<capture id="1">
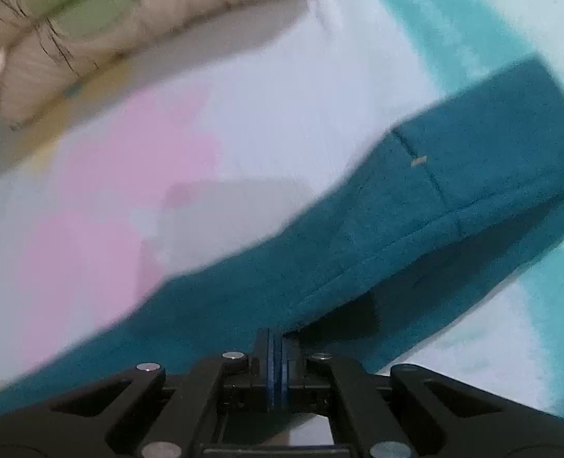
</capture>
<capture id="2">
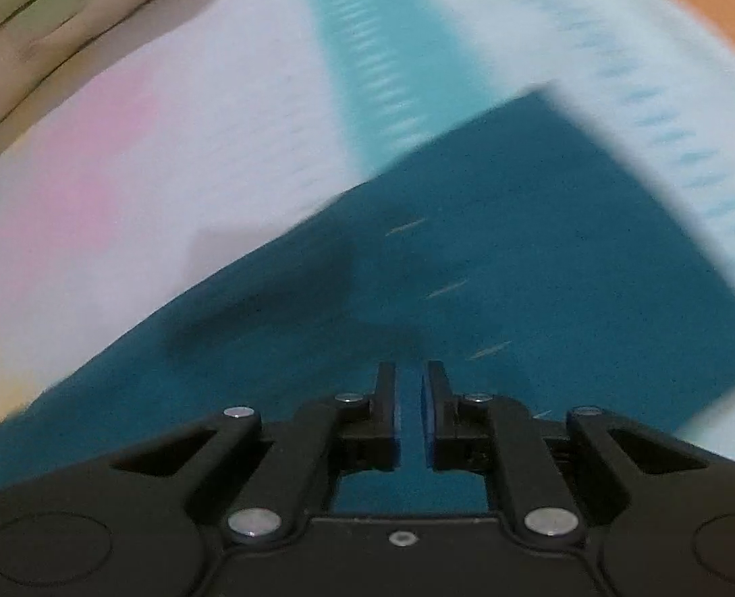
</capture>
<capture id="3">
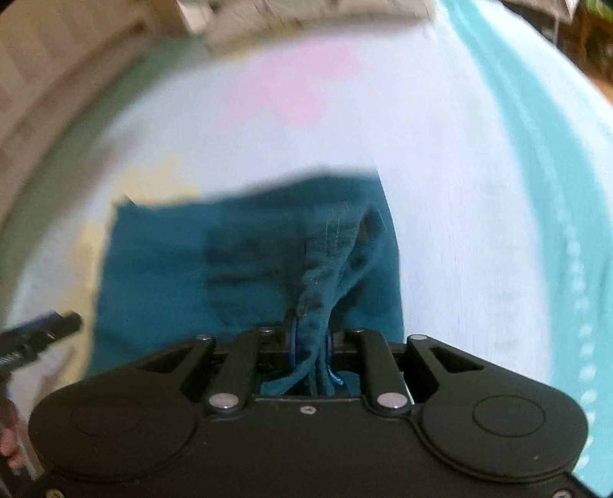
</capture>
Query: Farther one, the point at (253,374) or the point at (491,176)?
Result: the point at (491,176)
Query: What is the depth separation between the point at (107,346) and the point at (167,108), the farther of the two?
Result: It's 10 inches farther away.
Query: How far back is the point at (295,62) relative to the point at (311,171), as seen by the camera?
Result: 6 inches more distance.
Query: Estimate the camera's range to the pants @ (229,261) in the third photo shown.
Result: 8 inches from the camera.
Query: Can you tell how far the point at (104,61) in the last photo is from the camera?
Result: Looks like 25 inches.
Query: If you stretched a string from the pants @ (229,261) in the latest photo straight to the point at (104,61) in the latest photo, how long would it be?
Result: They're about 42 inches apart.
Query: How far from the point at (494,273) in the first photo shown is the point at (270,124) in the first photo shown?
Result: They're about 8 inches apart.
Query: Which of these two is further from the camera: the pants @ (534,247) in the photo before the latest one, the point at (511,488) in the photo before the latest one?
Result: The pants @ (534,247) in the photo before the latest one is more distant.
